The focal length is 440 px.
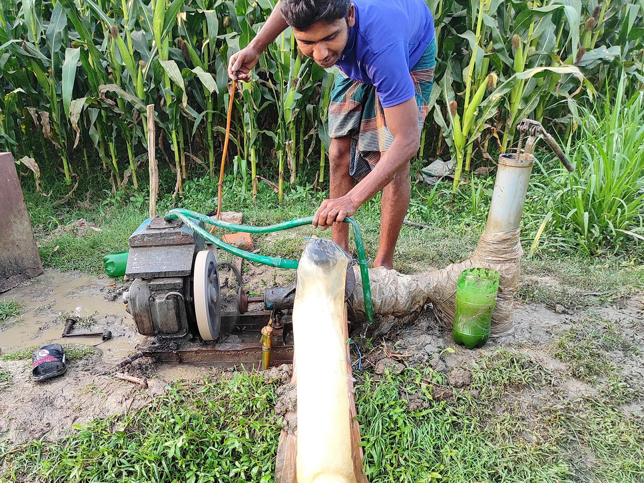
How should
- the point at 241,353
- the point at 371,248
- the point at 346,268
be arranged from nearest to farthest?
the point at 346,268 < the point at 241,353 < the point at 371,248

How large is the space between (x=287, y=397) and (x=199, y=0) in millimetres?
3902

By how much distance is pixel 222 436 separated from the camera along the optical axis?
1880 mm

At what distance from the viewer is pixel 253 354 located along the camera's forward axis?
254cm

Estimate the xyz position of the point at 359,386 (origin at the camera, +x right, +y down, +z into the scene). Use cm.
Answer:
(17, 68, 207)

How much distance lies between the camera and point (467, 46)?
4536 millimetres

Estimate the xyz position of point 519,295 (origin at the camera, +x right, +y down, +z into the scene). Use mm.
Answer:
(1363, 374, 3072)

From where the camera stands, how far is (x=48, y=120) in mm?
4183

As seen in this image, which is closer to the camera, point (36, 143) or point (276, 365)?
point (276, 365)

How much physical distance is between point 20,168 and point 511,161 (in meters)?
4.79

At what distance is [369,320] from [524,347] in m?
0.86

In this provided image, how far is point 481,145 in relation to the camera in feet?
14.8

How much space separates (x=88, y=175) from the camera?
16.2 ft

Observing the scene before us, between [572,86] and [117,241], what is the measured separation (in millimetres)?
4639

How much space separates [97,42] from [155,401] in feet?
13.2

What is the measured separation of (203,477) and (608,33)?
553 centimetres

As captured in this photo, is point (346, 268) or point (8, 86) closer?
point (346, 268)

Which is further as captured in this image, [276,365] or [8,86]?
[8,86]

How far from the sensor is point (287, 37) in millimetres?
4067

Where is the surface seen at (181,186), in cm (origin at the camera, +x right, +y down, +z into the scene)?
(-151, -59, 475)

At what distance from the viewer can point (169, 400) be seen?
210cm

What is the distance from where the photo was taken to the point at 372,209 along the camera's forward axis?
4334 millimetres

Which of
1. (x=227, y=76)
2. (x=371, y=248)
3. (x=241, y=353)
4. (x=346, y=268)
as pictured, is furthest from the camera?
(x=227, y=76)
